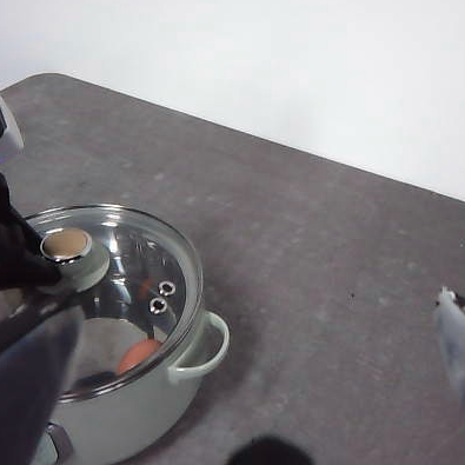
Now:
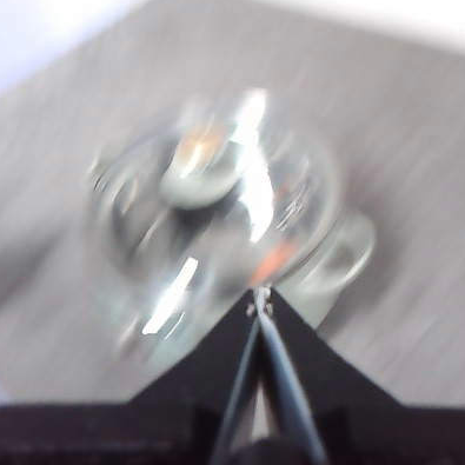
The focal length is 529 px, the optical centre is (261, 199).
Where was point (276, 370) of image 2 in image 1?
on the gripper
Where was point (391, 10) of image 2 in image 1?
[247, 113]
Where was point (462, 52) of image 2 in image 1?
[306, 153]
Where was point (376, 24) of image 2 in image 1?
[234, 123]
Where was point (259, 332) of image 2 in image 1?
on the gripper
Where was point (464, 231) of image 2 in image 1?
[312, 314]
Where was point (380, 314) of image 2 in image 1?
[239, 398]
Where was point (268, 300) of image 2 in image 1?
on the gripper
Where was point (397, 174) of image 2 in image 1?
[253, 262]
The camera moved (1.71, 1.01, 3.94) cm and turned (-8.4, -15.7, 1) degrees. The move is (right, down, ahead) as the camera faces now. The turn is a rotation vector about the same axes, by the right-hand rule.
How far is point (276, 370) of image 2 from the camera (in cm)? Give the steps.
In image 1: it moves with the camera, so can't triangulate
Estimated depth ≈ 10.0 cm
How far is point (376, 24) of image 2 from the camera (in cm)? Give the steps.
In image 1: (234, 123)
Lens distortion: small
Corrected for the turn = (234, 123) rotated by (8.4, 15.7, -1) degrees = (381, 37)
Shift in y = 37 - 24 = 13 px
Pixels from centre = 37 - 199 = -162 px
Depth = (focal length · move down - pixels from centre · move ahead) / shift = (529 · 1.01 - (-162) · 3.94) / 13 = (534.29 - (-638.28)) / 13 = 1172.57 / 13 = 90.2 cm
